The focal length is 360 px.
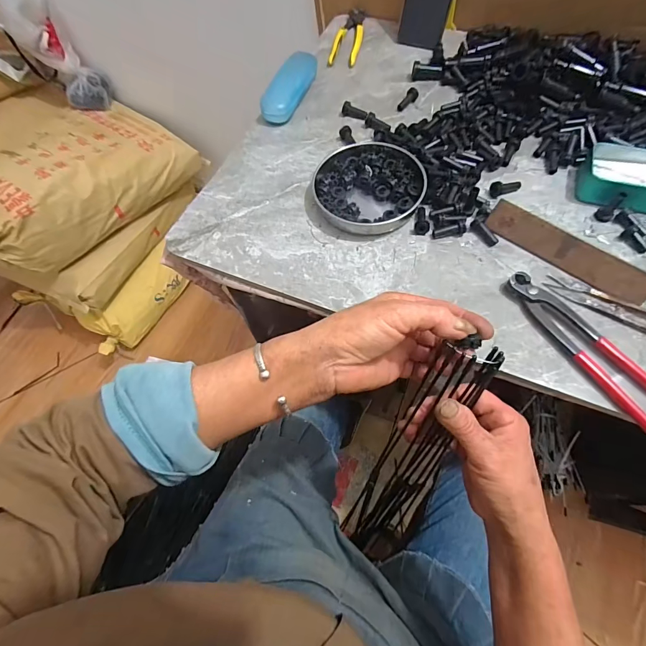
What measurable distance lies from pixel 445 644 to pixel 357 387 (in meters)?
0.353

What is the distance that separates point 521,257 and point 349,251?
20.2 cm

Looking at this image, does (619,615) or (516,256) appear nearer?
(516,256)

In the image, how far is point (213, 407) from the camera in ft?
0.833

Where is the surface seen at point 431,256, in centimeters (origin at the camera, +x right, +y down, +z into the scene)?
(13.0, -8.0, 43.4)

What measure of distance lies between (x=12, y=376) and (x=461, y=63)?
5.594 ft

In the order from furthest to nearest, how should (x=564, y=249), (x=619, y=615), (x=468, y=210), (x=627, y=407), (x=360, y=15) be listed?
(x=619, y=615) → (x=360, y=15) → (x=468, y=210) → (x=564, y=249) → (x=627, y=407)

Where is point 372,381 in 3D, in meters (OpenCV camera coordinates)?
(0.038, 0.045, 0.281)

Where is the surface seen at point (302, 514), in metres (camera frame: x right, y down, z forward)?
(-0.027, 0.258, 0.488)

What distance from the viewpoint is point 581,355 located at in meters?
0.361

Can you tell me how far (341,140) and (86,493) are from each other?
1.705 ft

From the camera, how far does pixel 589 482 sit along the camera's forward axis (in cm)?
87.3

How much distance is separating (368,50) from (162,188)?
748 mm

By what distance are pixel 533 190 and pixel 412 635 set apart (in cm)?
54.1

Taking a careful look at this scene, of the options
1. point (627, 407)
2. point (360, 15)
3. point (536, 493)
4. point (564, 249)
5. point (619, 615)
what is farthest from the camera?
point (619, 615)

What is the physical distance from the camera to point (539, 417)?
1057 millimetres

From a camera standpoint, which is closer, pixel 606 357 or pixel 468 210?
pixel 606 357

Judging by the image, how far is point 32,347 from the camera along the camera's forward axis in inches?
52.97

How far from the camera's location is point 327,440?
1.864 feet

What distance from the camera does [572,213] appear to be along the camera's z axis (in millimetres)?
452

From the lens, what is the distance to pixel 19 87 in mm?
1175

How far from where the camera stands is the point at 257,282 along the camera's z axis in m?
0.436

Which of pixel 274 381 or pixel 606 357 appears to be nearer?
pixel 274 381
